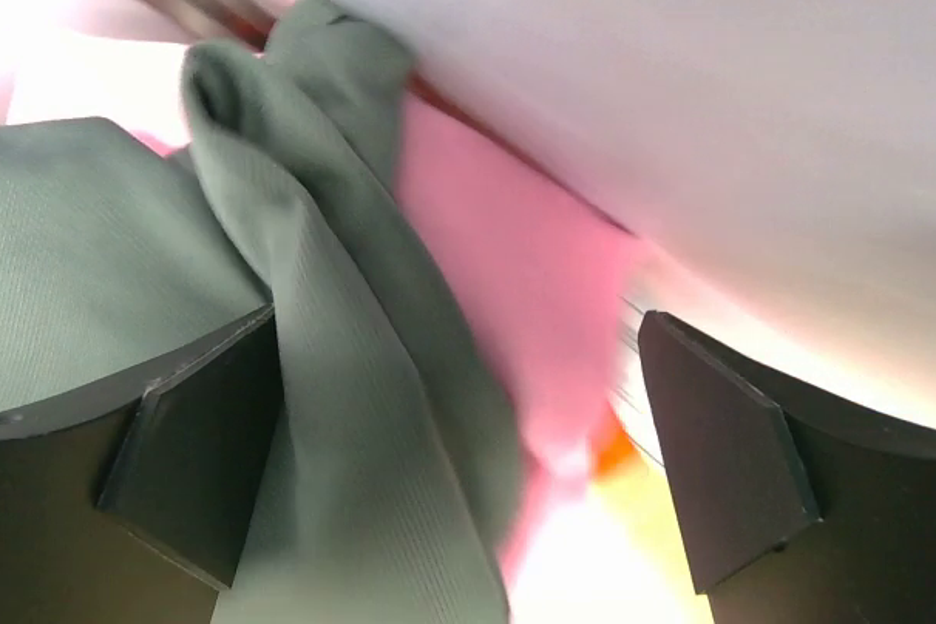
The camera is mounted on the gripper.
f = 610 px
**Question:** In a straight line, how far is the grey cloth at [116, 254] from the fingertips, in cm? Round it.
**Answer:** about 8 cm

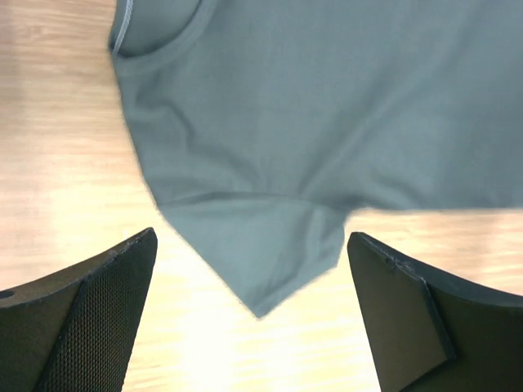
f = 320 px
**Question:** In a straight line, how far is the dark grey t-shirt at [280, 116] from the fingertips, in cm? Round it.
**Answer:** about 16 cm

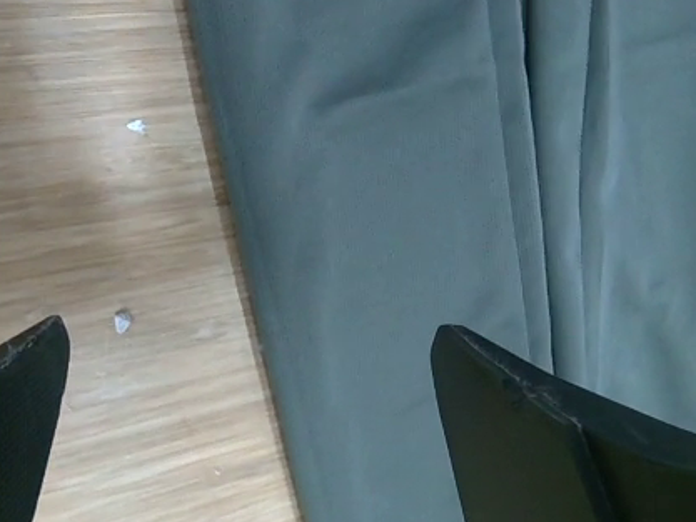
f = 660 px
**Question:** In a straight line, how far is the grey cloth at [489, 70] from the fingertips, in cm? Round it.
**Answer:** about 12 cm

